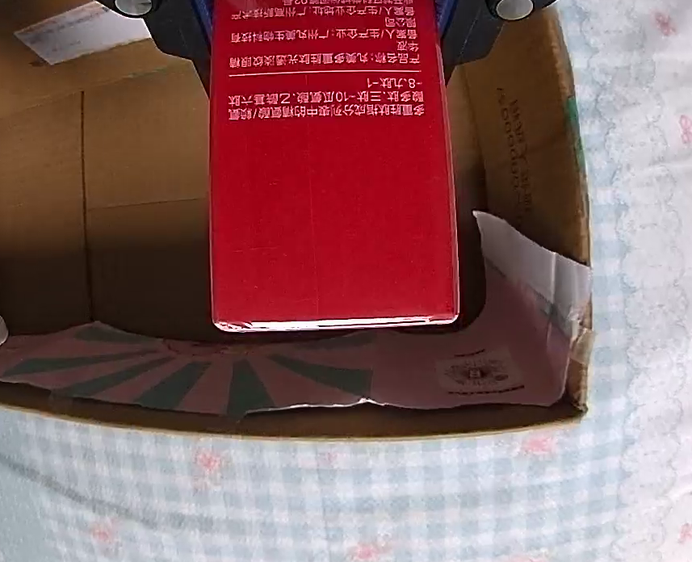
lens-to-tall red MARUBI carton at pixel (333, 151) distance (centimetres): 7.5
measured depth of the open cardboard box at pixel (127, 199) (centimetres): 24.2
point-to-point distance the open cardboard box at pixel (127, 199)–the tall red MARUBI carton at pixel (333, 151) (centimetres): 20.3
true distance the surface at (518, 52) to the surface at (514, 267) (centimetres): 7.7
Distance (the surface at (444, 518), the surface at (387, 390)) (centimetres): 12.9
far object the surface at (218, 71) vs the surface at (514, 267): surface at (514, 267)
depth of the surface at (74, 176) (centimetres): 24.5
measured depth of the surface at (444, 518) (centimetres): 24.1
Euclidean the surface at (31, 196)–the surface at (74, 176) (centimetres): 3.6
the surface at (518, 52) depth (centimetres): 14.8
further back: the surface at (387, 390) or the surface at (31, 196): surface at (31, 196)
